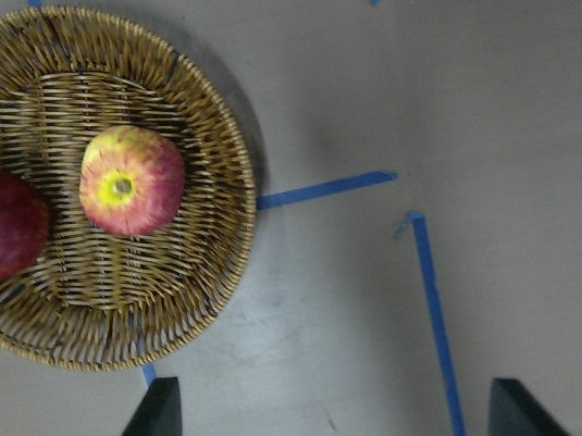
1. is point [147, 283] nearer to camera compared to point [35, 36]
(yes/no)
No.
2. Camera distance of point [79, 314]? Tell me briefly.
Point [79, 314] appears at a camera distance of 402 millimetres.
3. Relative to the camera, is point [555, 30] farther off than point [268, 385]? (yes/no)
No.
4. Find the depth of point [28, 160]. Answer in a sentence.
As far as I can tell, point [28, 160] is 381 millimetres from the camera.
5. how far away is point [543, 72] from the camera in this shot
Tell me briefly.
The z-distance from the camera to point [543, 72] is 366 millimetres.
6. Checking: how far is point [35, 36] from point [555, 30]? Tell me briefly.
The straight-line distance between point [35, 36] and point [555, 30] is 361 millimetres.
